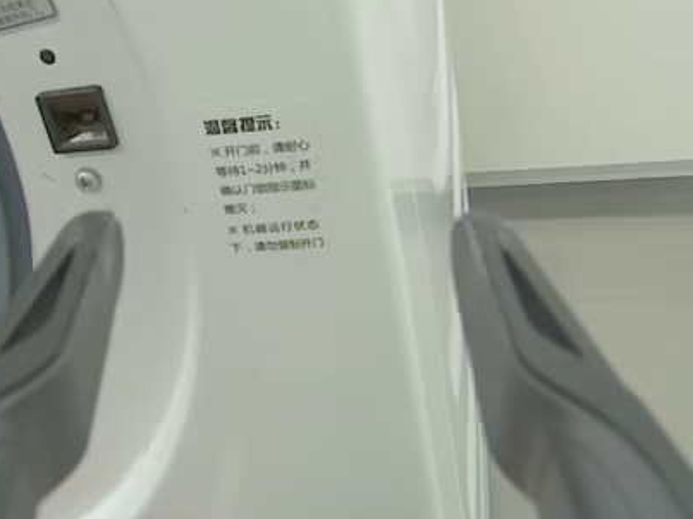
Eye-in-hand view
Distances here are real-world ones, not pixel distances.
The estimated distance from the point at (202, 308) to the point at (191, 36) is 87 millimetres.
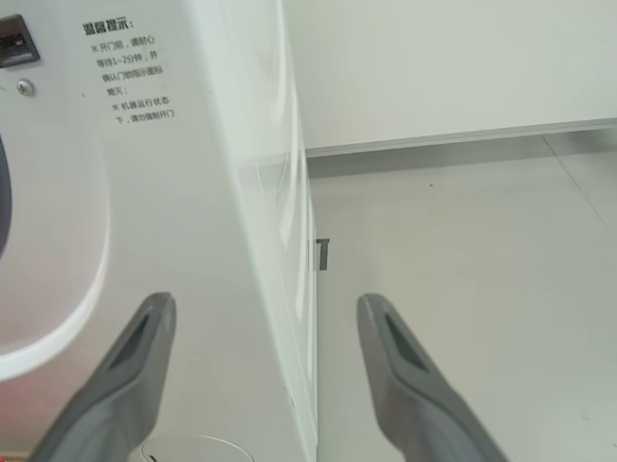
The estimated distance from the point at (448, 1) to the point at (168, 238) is 649 millimetres.
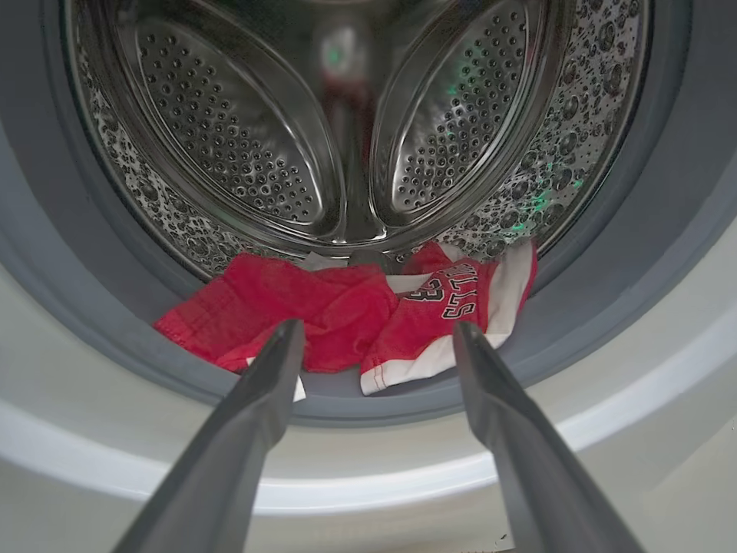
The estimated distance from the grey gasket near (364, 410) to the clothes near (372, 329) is 52 millimetres.
